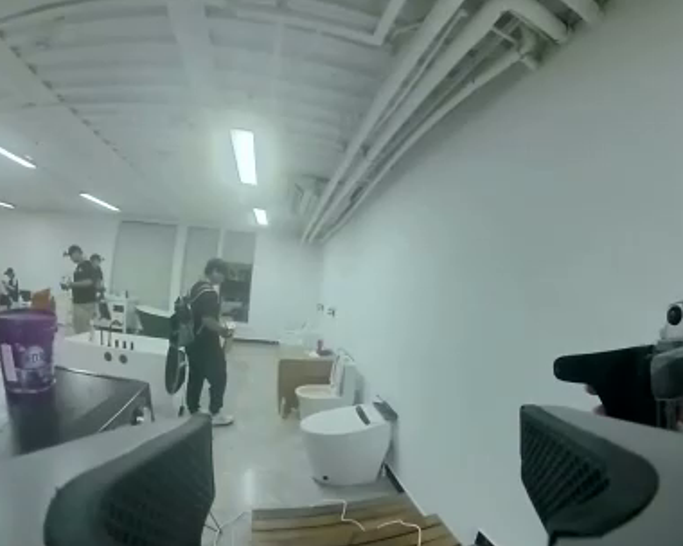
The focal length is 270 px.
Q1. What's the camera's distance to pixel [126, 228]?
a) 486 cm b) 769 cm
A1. a

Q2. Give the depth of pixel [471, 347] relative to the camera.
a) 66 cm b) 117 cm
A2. b

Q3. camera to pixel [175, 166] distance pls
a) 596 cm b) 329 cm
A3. b

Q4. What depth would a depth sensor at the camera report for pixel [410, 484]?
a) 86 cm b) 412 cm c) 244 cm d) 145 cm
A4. d

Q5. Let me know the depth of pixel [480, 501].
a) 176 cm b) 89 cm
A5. b

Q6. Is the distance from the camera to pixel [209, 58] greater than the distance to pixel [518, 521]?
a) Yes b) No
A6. a

